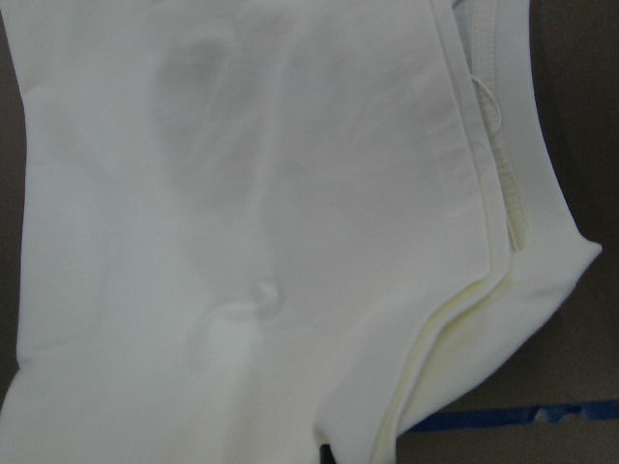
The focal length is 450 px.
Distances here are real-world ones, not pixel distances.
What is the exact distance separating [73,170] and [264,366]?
7.67 inches

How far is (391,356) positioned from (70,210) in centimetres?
24.8

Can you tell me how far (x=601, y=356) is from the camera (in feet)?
0.75

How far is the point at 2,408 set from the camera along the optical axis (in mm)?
351

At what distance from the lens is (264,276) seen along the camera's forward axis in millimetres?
277

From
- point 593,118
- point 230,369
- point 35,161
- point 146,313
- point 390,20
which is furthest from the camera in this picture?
point 35,161

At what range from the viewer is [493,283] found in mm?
226

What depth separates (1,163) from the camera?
347 mm

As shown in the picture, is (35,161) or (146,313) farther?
(35,161)

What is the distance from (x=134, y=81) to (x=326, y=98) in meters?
0.13

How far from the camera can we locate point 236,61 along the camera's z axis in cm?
27.8

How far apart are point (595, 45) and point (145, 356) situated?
32.3cm

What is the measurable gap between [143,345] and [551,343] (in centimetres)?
25.4

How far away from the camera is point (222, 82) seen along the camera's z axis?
0.927 ft

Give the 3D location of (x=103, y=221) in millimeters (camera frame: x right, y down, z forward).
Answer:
(-145, -6, 313)

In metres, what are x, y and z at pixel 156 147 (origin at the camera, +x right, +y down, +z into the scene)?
(-0.102, -0.055, 0.294)

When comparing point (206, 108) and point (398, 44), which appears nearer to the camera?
point (398, 44)

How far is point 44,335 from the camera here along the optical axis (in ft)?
1.12

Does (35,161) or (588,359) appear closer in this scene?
(588,359)

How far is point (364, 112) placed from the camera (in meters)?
0.26

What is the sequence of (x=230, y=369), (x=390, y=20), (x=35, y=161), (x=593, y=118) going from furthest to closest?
(x=35, y=161) > (x=230, y=369) > (x=390, y=20) > (x=593, y=118)

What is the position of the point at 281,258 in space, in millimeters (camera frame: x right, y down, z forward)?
(-18, 17, 275)

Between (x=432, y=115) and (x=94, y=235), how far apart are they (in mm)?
242
